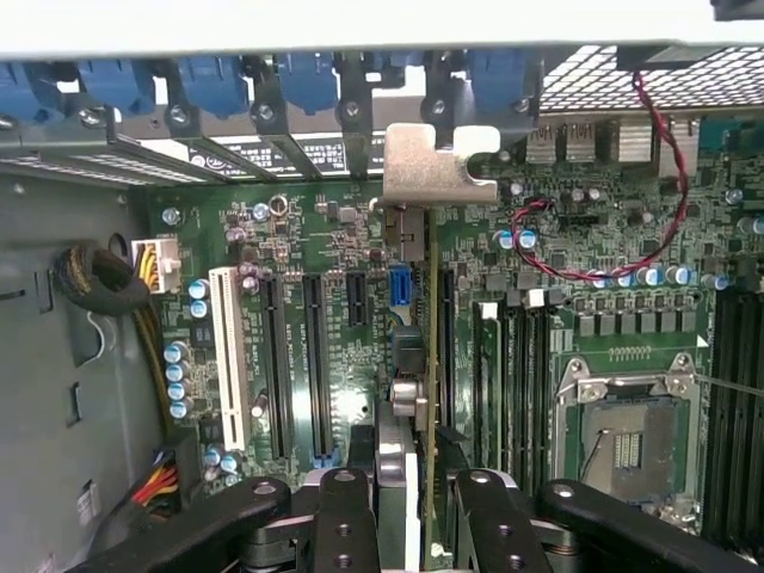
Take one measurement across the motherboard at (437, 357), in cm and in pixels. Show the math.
Actual span ~ 27.1 cm
Opposite edges: (169, 390), (713, 325)
Apparent span = sqrt((713 - 169)**2 + (390 - 325)**2) = 548 px
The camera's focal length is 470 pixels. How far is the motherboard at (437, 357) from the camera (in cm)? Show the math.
Distance = focal length * actual span / apparent span = 470 * 27.1 / 548 = 23.2 cm
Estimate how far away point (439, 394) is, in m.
0.232
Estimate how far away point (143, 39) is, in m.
0.069
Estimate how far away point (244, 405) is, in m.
0.222
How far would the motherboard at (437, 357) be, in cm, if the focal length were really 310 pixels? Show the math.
Distance = focal length * actual span / apparent span = 310 * 27.1 / 548 = 15.3 cm
